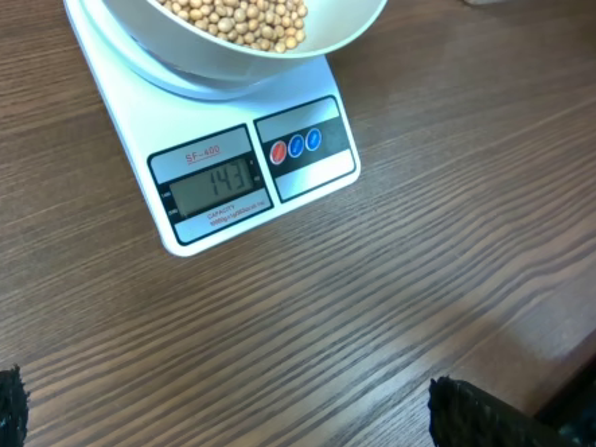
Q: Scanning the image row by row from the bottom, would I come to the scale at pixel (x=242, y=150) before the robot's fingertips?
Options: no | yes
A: no
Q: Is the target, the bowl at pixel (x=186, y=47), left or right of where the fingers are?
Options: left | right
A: left
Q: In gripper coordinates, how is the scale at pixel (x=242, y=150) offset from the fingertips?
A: Right: 0.3 centimetres, up: 0.6 centimetres, forward: 19.5 centimetres
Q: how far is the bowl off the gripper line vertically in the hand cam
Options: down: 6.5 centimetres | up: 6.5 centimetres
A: up: 6.5 centimetres
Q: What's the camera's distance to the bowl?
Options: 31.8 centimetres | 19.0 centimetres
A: 19.0 centimetres
